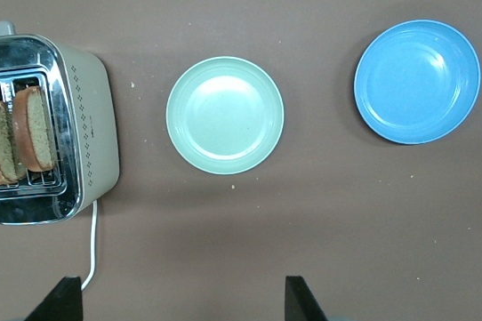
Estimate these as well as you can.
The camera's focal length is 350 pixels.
Check the length of the slice near (32, 126).
A: 13.9 cm B: 9.9 cm
-> B: 9.9 cm
Judging by the image, how wide do you think the mint-green plate near (224, 109) is?
A: 8.7 cm B: 13.1 cm C: 5.8 cm D: 19.7 cm
-> D: 19.7 cm
Could a parallel gripper set to 40 cm close around the blue plate near (418, 73)?
A: No B: Yes
-> B: Yes
what depth is the slice near (32, 126) at
A: 40.8 cm B: 23.6 cm
-> A: 40.8 cm
